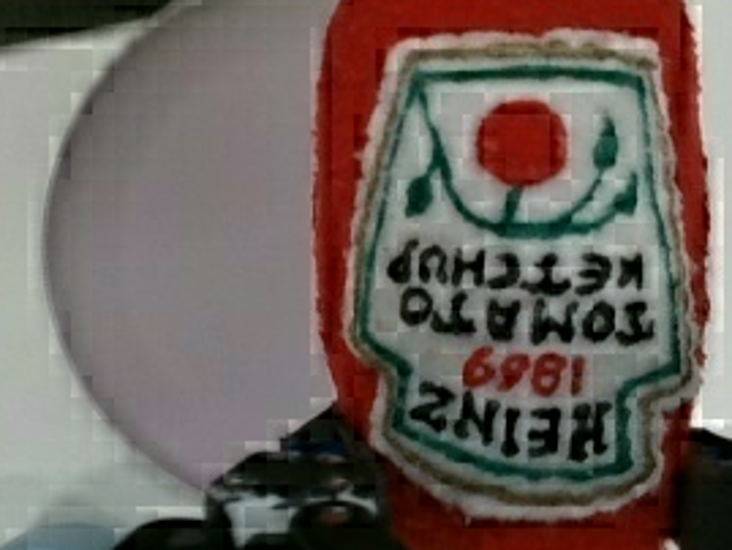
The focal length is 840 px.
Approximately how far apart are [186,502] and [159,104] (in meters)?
0.180

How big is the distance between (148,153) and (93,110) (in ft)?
0.099

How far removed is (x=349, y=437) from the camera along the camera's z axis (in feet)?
0.458

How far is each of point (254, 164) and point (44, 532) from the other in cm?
19.1

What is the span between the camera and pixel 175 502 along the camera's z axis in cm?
37.7

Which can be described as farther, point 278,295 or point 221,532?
point 278,295

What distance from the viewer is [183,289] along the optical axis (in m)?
0.379

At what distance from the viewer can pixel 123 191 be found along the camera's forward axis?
14.80 inches

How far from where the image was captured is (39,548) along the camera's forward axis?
368 millimetres

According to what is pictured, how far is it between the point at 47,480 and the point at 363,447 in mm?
286

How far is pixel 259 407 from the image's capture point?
1.259ft

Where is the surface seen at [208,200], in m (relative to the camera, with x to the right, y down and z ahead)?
(-0.072, -0.034, 0.380)

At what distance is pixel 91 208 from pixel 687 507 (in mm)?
298

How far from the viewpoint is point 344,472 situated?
12.4 cm

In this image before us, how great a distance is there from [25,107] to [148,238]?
78mm

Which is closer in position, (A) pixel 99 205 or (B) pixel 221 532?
(B) pixel 221 532

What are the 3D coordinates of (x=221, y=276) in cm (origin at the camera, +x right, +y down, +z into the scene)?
(-6.6, 0.1, 38.2)

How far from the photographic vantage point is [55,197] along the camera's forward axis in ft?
1.218

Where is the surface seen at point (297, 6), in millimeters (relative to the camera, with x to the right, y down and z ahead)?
(-31, -120, 376)

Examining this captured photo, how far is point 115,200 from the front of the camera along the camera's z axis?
376 millimetres
